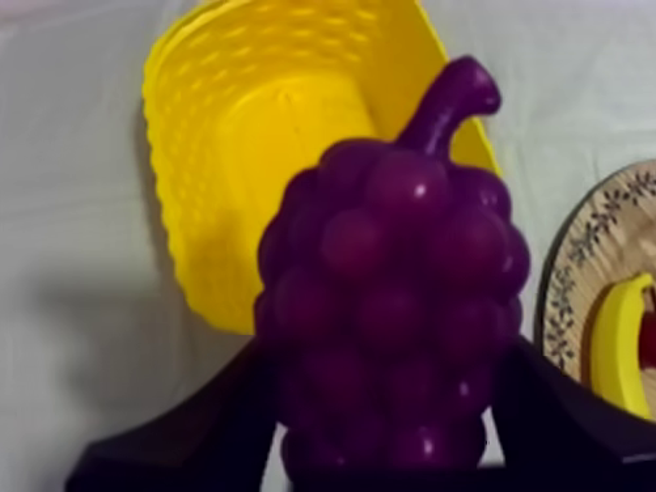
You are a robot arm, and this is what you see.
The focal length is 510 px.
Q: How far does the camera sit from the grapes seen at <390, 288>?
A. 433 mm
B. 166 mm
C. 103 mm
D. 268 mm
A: C. 103 mm
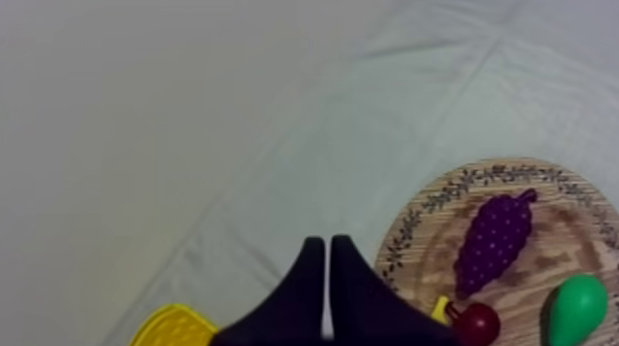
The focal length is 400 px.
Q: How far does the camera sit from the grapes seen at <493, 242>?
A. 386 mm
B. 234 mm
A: A. 386 mm
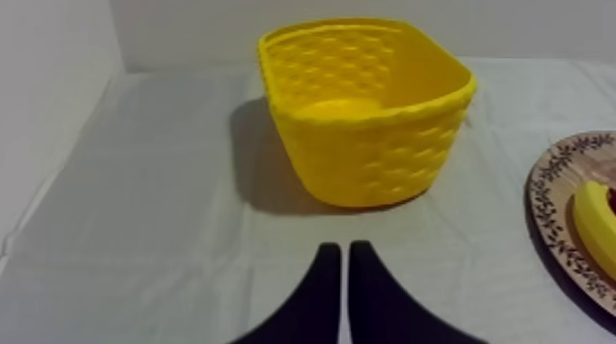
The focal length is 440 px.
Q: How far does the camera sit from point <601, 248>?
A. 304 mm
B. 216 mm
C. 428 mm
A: A. 304 mm
